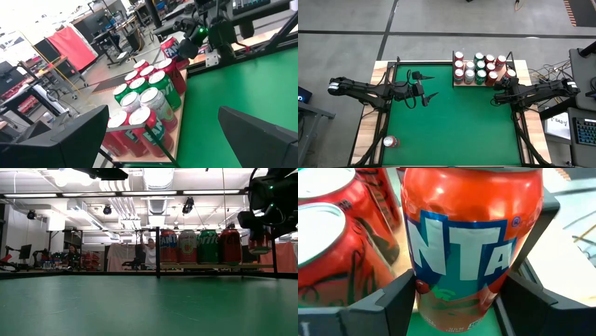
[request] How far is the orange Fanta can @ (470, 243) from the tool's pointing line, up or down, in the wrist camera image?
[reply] Should be 0.038 metres up.
